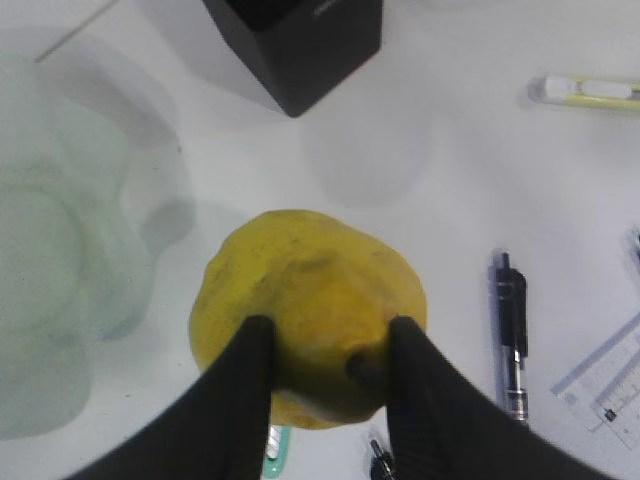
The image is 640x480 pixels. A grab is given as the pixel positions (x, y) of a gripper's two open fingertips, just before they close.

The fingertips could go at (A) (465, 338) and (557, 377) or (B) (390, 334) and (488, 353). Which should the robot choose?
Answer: A

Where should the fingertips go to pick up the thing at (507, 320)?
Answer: [[480, 333], [546, 334]]

